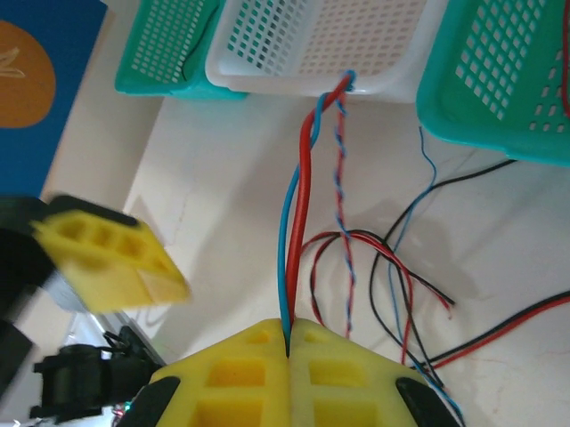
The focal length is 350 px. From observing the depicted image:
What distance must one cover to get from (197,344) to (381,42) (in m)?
0.44

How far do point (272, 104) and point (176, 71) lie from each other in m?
0.26

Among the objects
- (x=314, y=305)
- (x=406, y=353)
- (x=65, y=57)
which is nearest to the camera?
(x=406, y=353)

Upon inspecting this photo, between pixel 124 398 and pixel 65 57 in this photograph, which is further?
pixel 65 57

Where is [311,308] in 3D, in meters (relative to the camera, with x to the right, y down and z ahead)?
(0.030, 0.100, 0.369)

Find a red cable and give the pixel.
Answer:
(303, 187)

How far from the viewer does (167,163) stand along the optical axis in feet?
2.03

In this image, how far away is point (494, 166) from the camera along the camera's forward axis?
28.6cm

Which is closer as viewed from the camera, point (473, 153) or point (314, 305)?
point (473, 153)

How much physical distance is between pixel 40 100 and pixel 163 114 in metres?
0.20

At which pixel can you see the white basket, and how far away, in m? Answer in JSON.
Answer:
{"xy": [374, 84], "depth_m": 0.253}

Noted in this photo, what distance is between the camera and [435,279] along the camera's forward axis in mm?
297

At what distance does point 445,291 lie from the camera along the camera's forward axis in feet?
0.95

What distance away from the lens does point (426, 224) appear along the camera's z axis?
31.2 cm

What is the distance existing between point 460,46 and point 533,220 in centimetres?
14.0

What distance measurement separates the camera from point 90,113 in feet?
2.13

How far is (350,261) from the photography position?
0.35 m

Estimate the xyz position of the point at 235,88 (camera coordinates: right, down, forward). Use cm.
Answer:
(-5.0, -13.1, 36.5)

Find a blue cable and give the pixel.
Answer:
(283, 233)

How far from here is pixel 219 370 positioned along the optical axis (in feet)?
0.23
